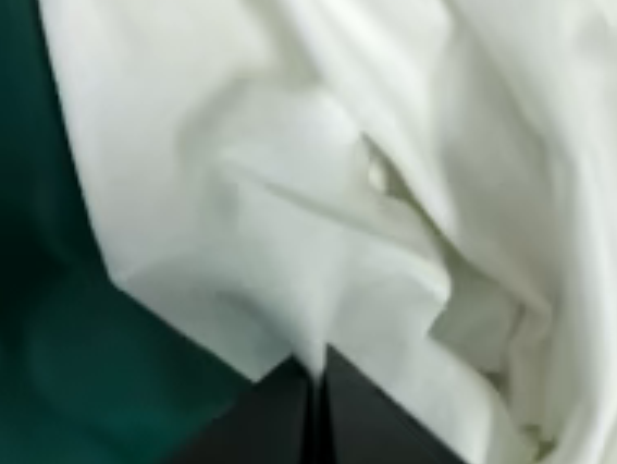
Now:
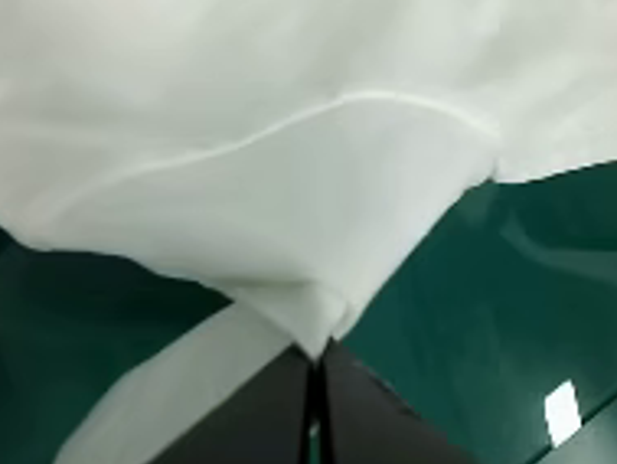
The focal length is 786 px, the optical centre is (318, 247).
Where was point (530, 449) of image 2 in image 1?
out of view
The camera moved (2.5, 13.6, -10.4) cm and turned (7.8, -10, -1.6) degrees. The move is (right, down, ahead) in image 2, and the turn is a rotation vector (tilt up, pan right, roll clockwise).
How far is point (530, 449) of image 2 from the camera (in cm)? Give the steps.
Same point in image 1: out of view, so can't triangulate
Depth by eye ≈ 45.2 cm
